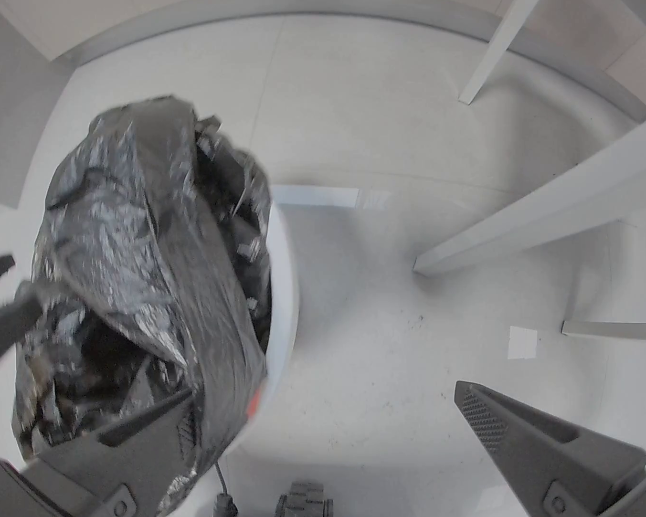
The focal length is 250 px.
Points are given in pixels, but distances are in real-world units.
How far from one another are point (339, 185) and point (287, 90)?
231 millimetres

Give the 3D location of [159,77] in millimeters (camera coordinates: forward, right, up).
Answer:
(451, -397, 436)

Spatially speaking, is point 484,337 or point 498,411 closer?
point 498,411

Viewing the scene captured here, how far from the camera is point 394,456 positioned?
32.8 cm

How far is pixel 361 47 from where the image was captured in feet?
1.44

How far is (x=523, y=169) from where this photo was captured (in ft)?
1.28

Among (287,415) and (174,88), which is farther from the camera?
(174,88)

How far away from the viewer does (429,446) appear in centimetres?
32.7

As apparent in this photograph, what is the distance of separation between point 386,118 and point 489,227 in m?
0.33

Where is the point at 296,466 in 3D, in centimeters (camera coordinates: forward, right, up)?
(33.1, -4.8, -34.2)

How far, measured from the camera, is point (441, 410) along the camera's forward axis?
1.101 feet

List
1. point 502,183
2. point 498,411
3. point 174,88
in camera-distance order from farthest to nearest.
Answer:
point 174,88 > point 502,183 > point 498,411

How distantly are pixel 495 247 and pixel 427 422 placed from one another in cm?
31.8

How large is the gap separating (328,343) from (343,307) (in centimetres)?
6.0

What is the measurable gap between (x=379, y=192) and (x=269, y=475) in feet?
1.69

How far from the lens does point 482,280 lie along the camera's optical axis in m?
0.36

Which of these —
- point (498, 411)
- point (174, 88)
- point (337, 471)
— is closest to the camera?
point (498, 411)

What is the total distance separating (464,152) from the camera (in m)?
0.40

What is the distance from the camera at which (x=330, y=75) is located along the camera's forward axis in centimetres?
42.9

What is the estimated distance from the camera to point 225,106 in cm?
42.7

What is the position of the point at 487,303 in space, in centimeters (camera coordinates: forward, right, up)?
(35.7, 27.3, -7.4)

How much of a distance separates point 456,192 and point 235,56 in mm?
550

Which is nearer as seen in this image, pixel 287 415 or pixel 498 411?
pixel 498 411
